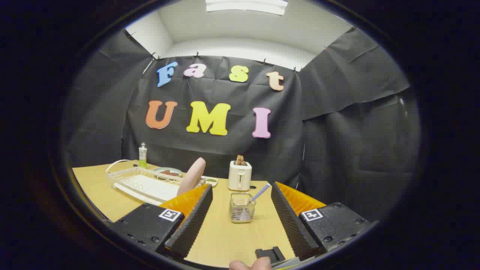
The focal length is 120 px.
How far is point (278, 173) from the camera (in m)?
1.020
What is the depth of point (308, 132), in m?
1.009
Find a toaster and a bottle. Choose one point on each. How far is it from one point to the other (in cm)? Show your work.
Toaster: at (239, 175), depth ≈ 61.6 cm
Bottle: at (142, 155), depth ≈ 58.2 cm
Difference across the image ≈ 65.8 cm
Depth difference = 61.6 - 58.2 = 3.4 cm
Distance = sqrt(difference across the image^2 + depth difference^2) = sqrt(65.8^2 + 3.4^2) = 65.9 cm
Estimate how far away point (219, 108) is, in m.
1.010
